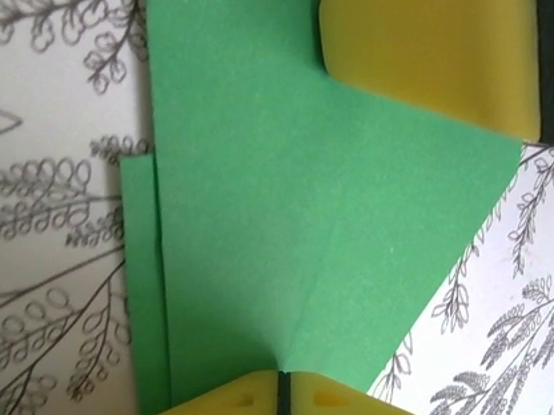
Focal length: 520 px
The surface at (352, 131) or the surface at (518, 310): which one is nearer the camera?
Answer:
The surface at (352, 131).
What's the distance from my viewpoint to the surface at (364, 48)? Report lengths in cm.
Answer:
7.8 cm.
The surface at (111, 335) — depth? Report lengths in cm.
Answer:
7.6 cm.
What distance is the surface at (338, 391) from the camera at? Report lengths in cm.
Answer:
8.1 cm.
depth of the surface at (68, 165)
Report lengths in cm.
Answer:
6.9 cm.
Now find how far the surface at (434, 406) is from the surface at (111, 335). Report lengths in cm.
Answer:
8.9 cm.
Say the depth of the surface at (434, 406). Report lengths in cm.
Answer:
12.9 cm.
